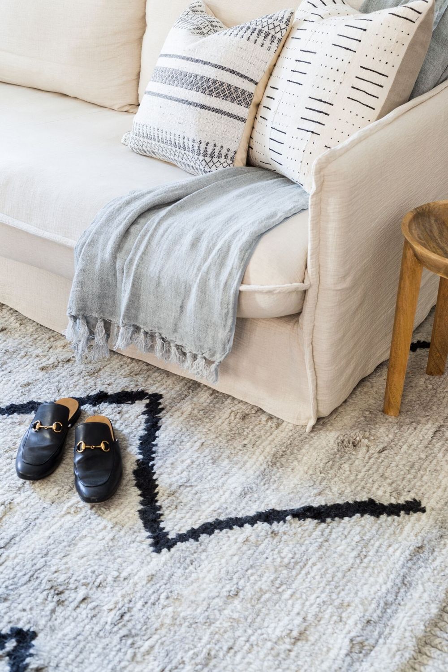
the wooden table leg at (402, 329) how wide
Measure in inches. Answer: roughly 1.8 inches
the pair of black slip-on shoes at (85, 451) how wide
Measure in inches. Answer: roughly 10.2 inches
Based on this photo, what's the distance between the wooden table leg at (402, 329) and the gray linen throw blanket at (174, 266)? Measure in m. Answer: roughly 0.596 meters
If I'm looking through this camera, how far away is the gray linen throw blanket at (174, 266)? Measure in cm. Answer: roughly 240.0 centimeters
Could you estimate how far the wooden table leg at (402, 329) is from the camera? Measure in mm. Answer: roughly 2446 millimeters
